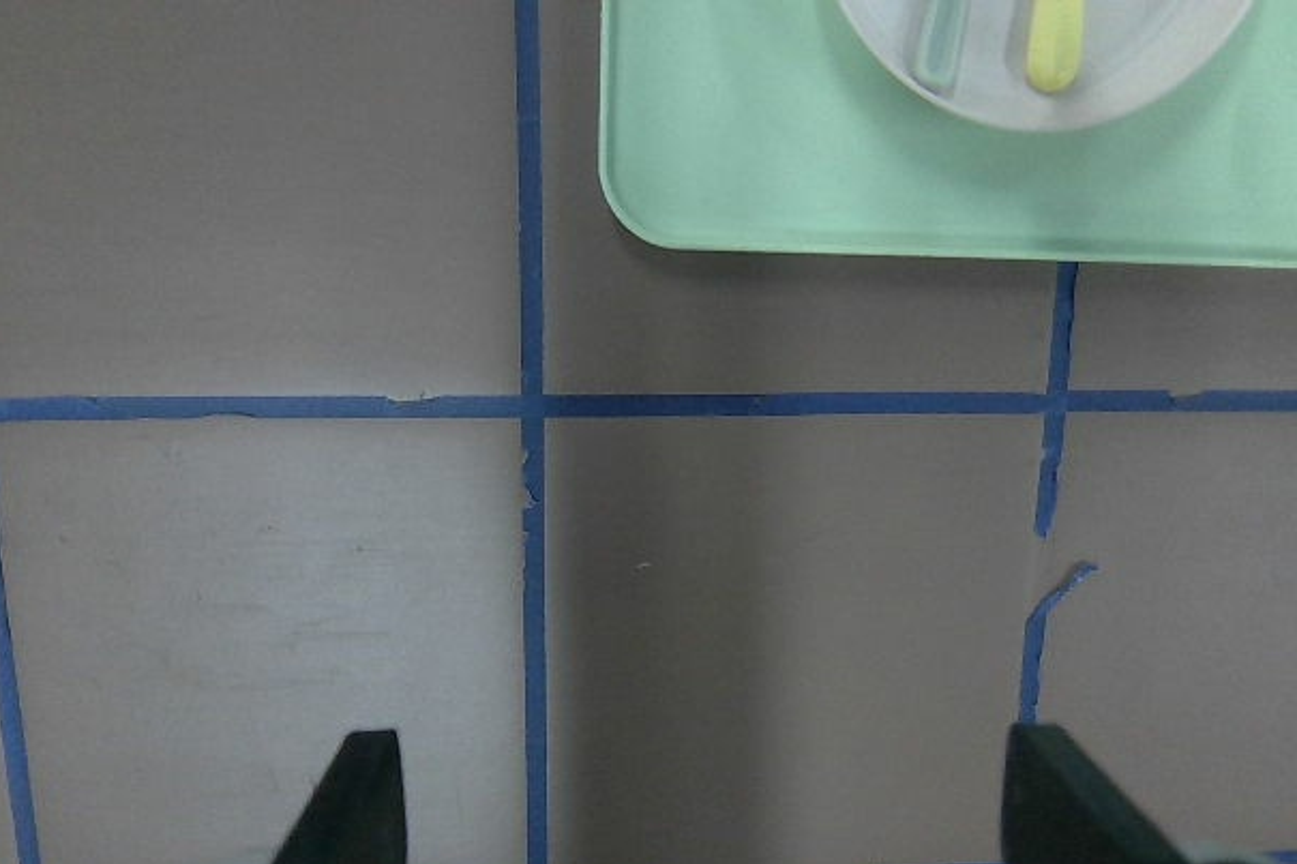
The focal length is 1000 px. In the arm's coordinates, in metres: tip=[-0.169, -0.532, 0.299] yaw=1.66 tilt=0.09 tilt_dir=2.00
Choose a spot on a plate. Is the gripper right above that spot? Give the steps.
Plate: at (1141, 43)
Going straight down, the gripper lands at: (613, 483)
Offset right in the picture ~ 0.223 m
Offset up in the picture ~ 0.180 m
Picture right, in the arm's axes = (cos(yaw), sin(yaw)) = (cos(1.66), sin(1.66)) = (-0.089, 0.996)
Picture up, in the arm's axes = (-sin(yaw), cos(yaw)) = (-0.996, -0.089)
Move = offset right * picture right + offset up * picture up = 0.223 * (-0.089, 0.996) + 0.180 * (-0.996, -0.089) = (-0.199, 0.206) m
Goal = tip + move = (-0.169, -0.532) + (-0.199, 0.206) = (-0.368, -0.326) m
Distance to move = sqrt((-0.199)**2 + 0.206**2) = 0.286 m
Lined up (within 0.02 m)? 0.286 >= 0.02, so no
